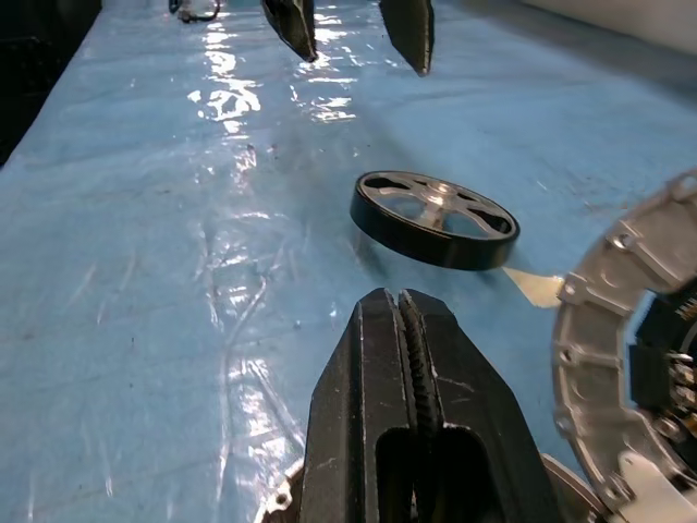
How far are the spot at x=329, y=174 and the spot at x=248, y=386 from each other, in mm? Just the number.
169
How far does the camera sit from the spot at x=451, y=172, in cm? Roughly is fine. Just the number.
30
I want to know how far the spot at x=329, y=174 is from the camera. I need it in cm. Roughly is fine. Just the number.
30
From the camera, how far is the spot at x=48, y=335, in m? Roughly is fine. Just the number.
0.19
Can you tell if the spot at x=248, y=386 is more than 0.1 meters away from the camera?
yes
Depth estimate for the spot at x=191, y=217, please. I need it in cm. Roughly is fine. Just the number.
26
